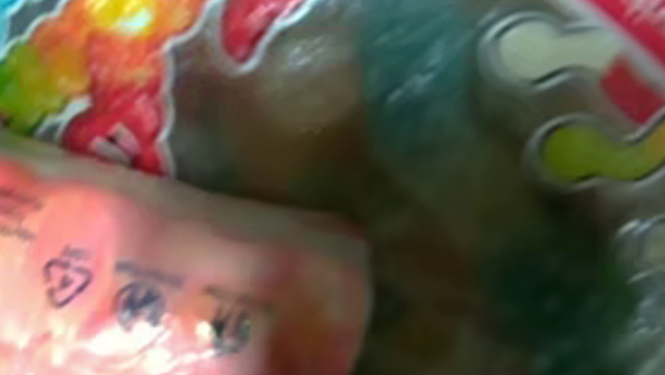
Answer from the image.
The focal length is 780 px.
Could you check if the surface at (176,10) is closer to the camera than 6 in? Yes
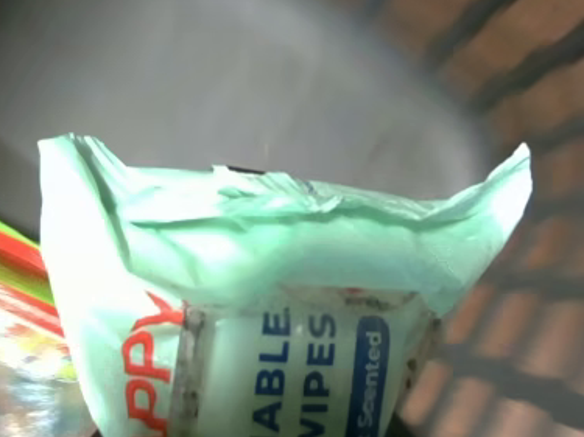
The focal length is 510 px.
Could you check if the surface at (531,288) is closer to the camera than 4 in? No
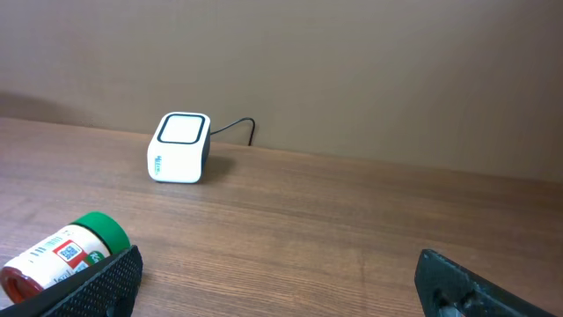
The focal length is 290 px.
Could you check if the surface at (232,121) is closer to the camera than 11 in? No
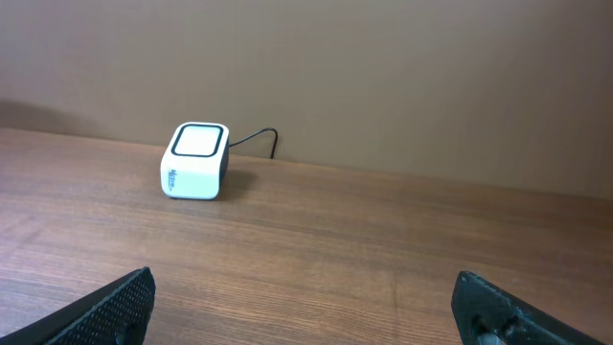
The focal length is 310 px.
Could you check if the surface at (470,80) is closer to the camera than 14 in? No
